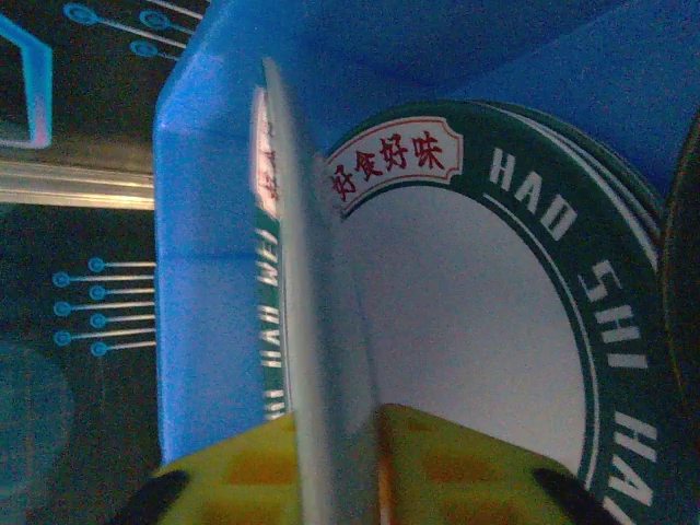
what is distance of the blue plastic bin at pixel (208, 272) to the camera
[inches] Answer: Maybe 8.1 in.
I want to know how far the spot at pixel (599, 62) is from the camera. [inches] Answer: About 4.9 in.
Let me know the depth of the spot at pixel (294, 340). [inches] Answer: The depth is 3.1 in.
